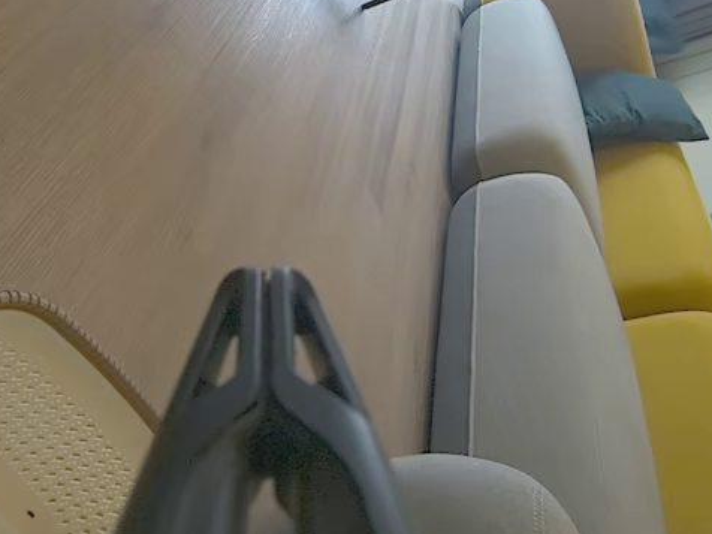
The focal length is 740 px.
Question: Tell me the distance from the viewpoint to the point at (142, 24). I need it in meters. Leave out the unit.
Answer: 0.9

Question: Tell me the distance from the viewpoint to the point at (78, 450). I need it in meters. Leave out the unit.
Answer: 0.6

Question: Tell me the distance from the viewpoint to the point at (627, 284). I need it in meters. Leave out the unit.
Answer: 2.3

Question: Tell me the distance from the viewpoint to the point at (708, 81). I need it in meters. Leave out the unit.
Answer: 3.4

Question: Tell me the distance from the viewpoint to the point at (477, 328). I need it in meters. Leave out the unit.
Answer: 1.6

